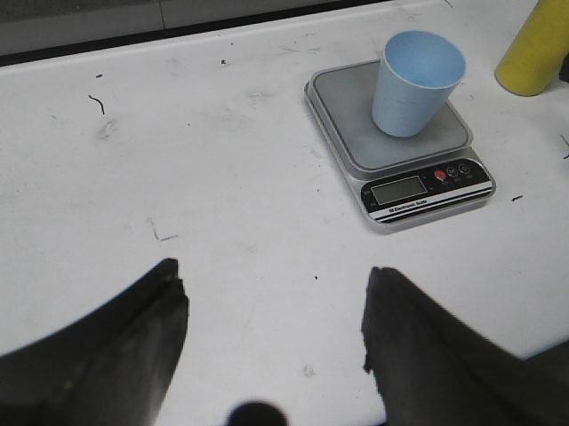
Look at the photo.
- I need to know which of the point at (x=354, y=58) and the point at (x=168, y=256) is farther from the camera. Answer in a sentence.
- Looking at the point at (x=354, y=58) and the point at (x=168, y=256), the one further back is the point at (x=354, y=58).
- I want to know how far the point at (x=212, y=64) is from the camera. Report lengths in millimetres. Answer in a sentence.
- Looking through the camera, the point at (x=212, y=64) is about 542mm away.
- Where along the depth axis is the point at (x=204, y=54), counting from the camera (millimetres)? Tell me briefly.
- The depth of the point at (x=204, y=54) is 550mm.
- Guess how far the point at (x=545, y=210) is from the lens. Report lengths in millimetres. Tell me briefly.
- The depth of the point at (x=545, y=210) is 462mm.
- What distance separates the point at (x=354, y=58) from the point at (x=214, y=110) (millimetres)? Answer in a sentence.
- The direct distance between the point at (x=354, y=58) and the point at (x=214, y=110) works out to 200mm.
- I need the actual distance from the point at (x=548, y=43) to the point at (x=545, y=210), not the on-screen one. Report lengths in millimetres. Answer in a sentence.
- The segment joining the point at (x=548, y=43) and the point at (x=545, y=210) has a length of 189mm.
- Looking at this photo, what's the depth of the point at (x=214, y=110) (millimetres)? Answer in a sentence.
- In this image, the depth of the point at (x=214, y=110) is roughly 502mm.
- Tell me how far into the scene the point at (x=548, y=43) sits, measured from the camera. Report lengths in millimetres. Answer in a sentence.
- The z-distance from the camera to the point at (x=548, y=43) is 491mm.
